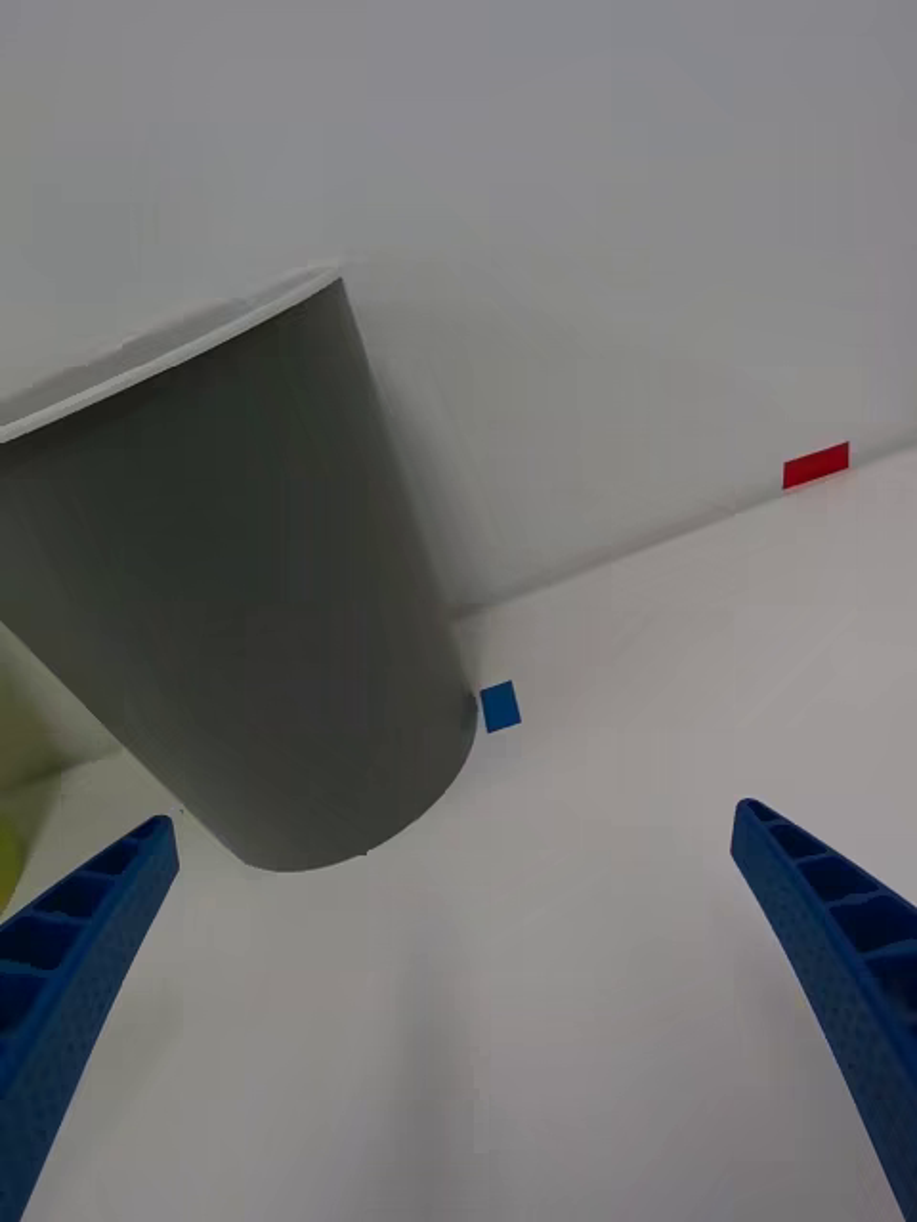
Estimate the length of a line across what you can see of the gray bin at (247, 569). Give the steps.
Actual span ≈ 15.8 cm
Edge pixels: (45, 662), (420, 544)
Span in pixels = sqrt((420 - 45)^2 + (662 - 544)^2) = 393 px
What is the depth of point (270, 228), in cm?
37.2
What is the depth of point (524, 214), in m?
0.386
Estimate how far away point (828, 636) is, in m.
0.362
